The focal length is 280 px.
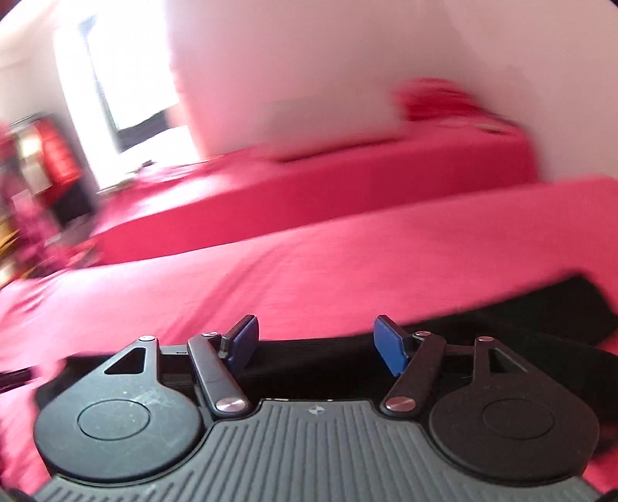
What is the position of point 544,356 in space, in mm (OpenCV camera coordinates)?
(240, 107, 212)

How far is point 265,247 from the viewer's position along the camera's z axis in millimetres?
541

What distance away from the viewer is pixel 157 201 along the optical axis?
3.807 ft

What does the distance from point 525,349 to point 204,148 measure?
1.776 meters

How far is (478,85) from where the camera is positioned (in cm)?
97.9

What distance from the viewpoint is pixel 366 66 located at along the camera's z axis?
1221mm

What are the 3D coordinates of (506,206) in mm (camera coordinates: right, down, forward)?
(336, -82, 413)

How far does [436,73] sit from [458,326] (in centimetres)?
142.6

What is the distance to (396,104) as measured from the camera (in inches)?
36.59

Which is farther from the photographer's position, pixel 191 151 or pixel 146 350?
pixel 191 151

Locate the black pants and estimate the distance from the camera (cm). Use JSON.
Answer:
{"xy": [502, 321], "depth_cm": 26.1}

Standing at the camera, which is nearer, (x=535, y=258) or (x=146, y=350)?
(x=146, y=350)

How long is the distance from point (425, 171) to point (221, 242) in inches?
28.74

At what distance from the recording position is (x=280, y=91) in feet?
4.441

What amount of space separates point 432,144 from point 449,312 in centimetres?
70.8

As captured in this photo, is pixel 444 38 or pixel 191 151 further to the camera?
pixel 191 151

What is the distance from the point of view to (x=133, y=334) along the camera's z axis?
0.441 meters

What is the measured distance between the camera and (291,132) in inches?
36.79
